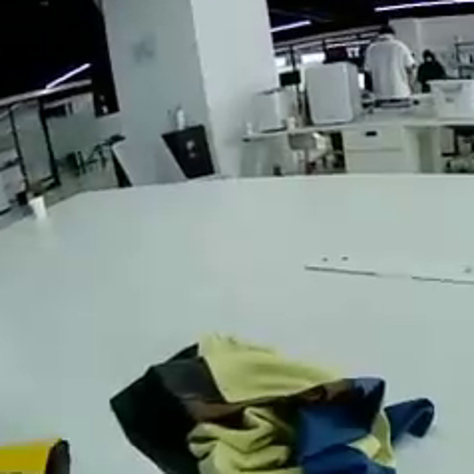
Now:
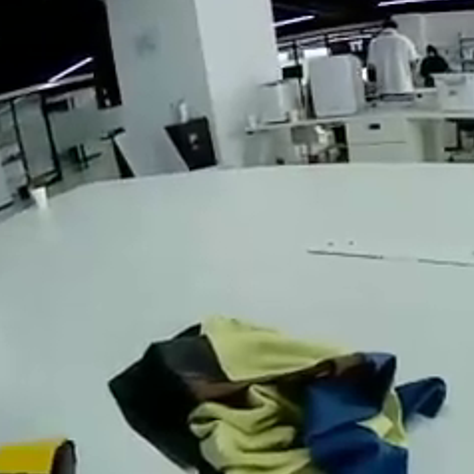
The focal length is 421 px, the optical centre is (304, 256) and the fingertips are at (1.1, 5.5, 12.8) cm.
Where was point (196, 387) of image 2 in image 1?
[193, 407]
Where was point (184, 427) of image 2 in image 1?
[183, 446]
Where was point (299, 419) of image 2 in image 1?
[293, 439]
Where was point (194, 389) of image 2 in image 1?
[191, 410]
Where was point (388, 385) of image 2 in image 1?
[377, 407]
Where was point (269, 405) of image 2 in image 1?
[264, 426]
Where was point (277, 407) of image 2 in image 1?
[272, 428]
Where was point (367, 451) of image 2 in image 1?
[356, 471]
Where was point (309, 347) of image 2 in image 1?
[303, 369]
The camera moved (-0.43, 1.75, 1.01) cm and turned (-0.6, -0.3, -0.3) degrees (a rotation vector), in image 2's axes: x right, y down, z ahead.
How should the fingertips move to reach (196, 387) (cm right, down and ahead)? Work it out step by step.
Match in image 1: (193, 407)
Lens distortion: too large to triangulate
Depth by eye ~ 31.7 cm
Right of the camera ~ -8.6 cm
Down from the camera ~ 10.4 cm
Offset = (right, down, depth) - fingertips = (-8.6, 10.4, 31.7) - (1.1, 5.5, 12.8) = (-9.7, 4.9, 18.9) cm
Between the fingers? no
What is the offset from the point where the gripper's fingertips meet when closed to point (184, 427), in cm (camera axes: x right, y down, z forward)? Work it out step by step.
Match in image 1: (183, 446)
Lens distortion: too large to triangulate
Depth by eye ~ 33.3 cm
Right of the camera ~ -10.4 cm
Down from the camera ~ 14.8 cm
Offset = (right, down, depth) - fingertips = (-10.4, 14.8, 33.3) - (1.1, 5.5, 12.8) = (-11.5, 9.3, 20.5) cm
Between the fingers? no
